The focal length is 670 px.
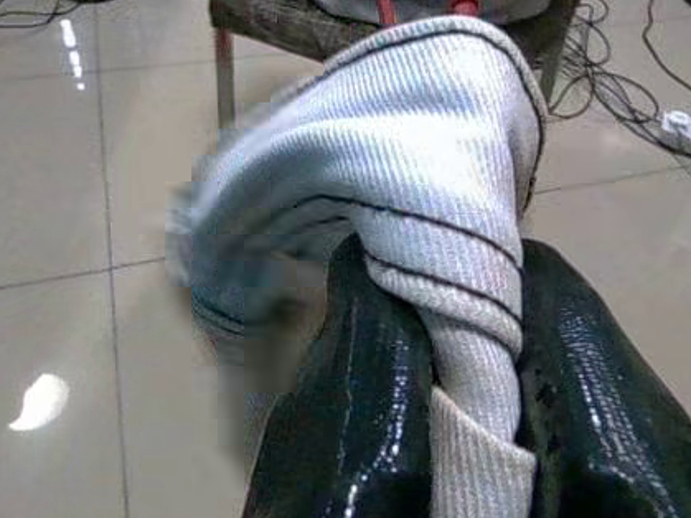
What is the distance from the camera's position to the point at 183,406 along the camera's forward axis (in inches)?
36.00

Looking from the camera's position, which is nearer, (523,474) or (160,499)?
(523,474)

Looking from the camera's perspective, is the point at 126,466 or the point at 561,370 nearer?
the point at 561,370

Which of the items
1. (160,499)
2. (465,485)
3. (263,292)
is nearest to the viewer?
(465,485)

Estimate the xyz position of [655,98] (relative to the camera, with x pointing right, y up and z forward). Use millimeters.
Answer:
(701, 360, 1416)

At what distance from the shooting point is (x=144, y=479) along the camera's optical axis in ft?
2.81

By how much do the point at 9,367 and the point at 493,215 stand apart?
3.278 feet

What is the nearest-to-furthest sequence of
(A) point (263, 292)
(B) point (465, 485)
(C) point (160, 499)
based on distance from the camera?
(B) point (465, 485) < (A) point (263, 292) < (C) point (160, 499)

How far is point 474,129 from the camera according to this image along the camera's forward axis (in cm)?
7.3

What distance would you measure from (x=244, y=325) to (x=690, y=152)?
1394 mm

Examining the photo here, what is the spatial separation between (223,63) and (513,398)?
3.027 ft

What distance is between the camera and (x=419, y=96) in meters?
0.08

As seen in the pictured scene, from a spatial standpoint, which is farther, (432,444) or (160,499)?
(160,499)

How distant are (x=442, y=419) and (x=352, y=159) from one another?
0.03 m

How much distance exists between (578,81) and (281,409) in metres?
1.53

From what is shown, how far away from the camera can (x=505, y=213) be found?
0.07m

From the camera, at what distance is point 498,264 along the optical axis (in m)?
0.07

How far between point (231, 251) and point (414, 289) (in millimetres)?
56

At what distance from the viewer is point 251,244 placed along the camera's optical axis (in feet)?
0.37

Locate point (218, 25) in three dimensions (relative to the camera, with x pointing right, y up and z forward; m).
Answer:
(-0.167, 0.308, 0.872)

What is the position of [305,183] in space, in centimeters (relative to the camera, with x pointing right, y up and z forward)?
(-0.5, 1.0, 8.5)

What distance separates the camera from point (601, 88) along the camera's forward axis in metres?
1.43

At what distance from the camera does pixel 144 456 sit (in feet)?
2.86
